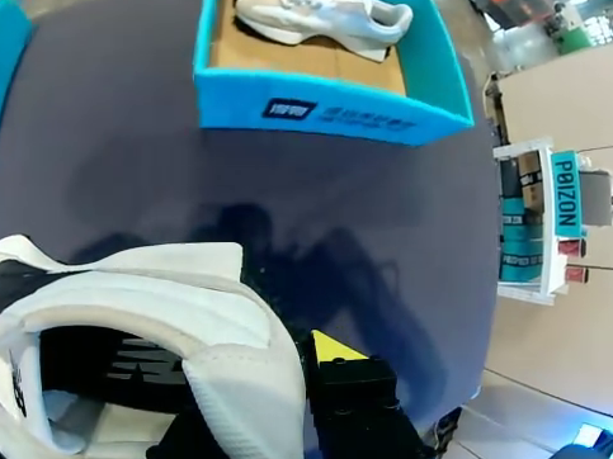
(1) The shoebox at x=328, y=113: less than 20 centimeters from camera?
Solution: no
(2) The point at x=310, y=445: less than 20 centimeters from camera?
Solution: no
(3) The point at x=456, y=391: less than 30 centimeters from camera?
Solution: no
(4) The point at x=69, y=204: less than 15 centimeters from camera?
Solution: no
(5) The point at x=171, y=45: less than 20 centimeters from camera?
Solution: no
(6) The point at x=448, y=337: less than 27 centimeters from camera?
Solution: no
